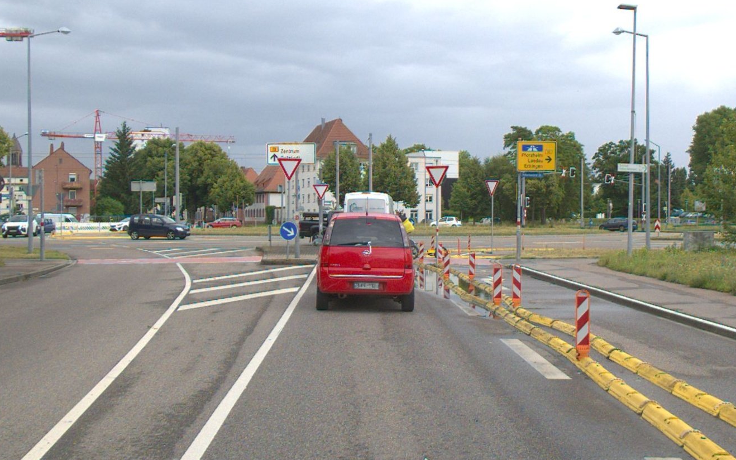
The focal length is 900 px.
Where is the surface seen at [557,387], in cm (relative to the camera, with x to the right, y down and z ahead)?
(179, 142, 847)

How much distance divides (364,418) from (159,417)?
61.9 inches

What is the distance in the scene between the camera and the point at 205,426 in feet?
21.6

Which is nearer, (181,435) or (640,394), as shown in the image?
(181,435)

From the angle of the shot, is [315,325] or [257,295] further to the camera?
[257,295]

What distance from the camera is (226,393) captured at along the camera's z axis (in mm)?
7836

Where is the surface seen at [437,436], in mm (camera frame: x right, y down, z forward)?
(498, 1409, 6427)

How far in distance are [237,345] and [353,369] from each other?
223 centimetres

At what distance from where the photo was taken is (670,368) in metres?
9.29

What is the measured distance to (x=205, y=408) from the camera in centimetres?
727

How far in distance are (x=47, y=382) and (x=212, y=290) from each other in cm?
1107

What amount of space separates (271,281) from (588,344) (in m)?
11.8

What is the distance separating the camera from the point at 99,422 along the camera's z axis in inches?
267

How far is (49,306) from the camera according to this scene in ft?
54.3

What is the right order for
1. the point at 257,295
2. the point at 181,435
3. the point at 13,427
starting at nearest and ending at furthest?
the point at 181,435 < the point at 13,427 < the point at 257,295

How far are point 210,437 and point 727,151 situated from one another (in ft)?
104

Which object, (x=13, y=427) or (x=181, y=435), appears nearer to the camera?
(x=181, y=435)

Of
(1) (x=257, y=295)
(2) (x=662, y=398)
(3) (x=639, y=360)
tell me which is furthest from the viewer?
(1) (x=257, y=295)

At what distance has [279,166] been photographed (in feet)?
97.1

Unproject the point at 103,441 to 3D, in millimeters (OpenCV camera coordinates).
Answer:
(-1820, 1389, 6301)

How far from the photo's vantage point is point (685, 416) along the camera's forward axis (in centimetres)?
673

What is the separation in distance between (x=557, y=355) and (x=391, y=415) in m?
3.58

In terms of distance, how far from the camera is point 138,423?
671 centimetres
